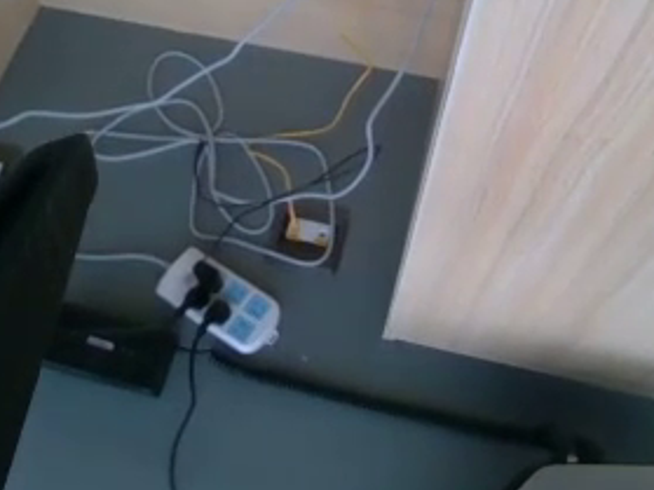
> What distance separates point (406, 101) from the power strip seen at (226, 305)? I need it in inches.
Looks like 15.7 in.
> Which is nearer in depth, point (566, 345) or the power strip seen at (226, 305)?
It looks like point (566, 345) is nearer.
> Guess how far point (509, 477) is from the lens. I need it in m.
Its depth is about 0.974 m.
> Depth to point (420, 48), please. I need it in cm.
Roughly 109.9 cm from the viewpoint.
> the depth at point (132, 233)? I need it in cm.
Estimated at 106.1 cm.
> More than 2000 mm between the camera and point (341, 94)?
no
